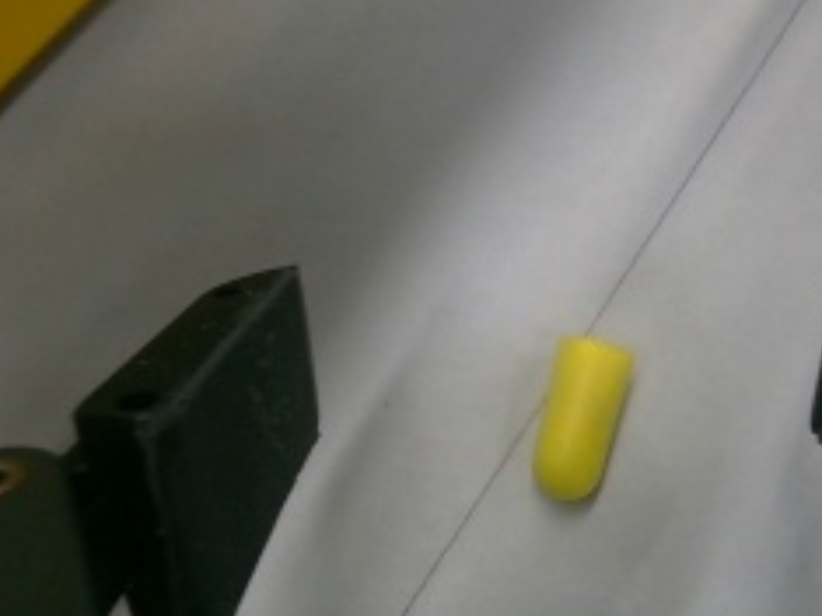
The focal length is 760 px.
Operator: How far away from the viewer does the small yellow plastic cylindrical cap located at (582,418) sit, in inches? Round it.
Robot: 5 in
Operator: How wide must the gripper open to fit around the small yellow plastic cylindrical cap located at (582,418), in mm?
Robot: 12 mm
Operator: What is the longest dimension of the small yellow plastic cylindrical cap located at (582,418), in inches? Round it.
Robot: 1 in
